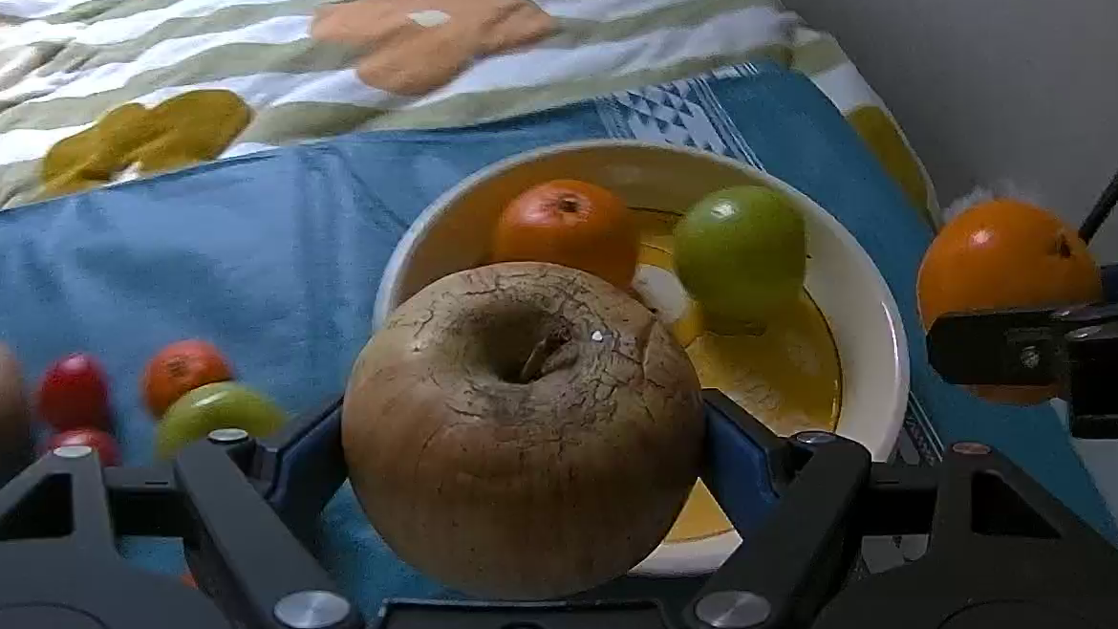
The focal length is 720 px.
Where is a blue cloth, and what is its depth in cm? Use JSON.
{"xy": [152, 249], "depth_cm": 32.0}
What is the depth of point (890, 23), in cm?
90.2
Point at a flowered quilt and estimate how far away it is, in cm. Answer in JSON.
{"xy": [343, 10], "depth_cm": 85.5}
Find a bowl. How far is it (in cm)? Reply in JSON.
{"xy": [884, 335], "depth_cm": 25.1}
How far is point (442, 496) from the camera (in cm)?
11.0
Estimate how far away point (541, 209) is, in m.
0.270
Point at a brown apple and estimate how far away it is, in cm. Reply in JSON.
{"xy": [525, 425], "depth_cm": 11.2}
